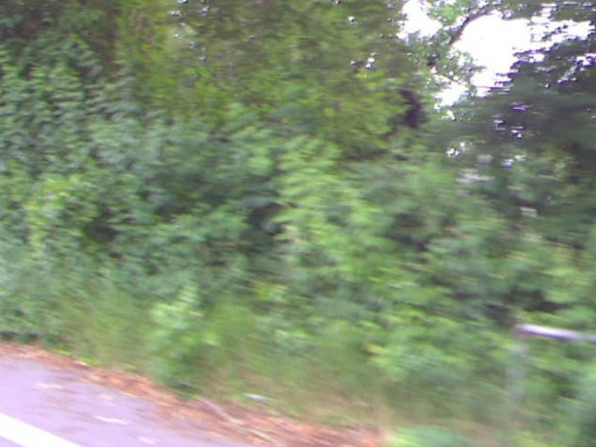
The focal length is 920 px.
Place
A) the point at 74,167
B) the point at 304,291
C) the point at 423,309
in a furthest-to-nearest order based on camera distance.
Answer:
the point at 74,167 > the point at 304,291 > the point at 423,309

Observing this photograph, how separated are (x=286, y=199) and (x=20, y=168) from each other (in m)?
2.75

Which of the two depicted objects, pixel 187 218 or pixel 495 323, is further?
pixel 187 218

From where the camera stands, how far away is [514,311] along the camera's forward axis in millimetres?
4981

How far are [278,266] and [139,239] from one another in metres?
1.19

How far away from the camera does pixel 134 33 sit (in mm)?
10325

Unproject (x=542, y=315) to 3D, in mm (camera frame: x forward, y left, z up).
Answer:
(4888, -1331, -488)

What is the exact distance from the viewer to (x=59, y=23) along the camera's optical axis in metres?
9.10

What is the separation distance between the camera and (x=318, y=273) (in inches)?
227

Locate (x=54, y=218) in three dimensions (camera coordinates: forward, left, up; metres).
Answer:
(6.72, 1.60, 0.04)

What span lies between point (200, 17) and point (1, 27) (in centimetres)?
200

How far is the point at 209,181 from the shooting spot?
6929mm

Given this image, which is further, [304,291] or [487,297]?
[304,291]

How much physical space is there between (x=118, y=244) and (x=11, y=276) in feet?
2.47

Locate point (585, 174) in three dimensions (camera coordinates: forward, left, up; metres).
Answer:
(6.87, -2.22, 0.36)

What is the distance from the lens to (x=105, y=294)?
6454 mm

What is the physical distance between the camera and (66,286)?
253 inches

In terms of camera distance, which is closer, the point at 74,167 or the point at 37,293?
the point at 37,293

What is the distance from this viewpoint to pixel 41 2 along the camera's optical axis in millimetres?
9637

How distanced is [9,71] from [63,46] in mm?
496

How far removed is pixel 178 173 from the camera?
6.86m

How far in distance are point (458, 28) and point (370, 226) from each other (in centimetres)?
2562

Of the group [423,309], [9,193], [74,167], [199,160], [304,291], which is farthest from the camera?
[9,193]
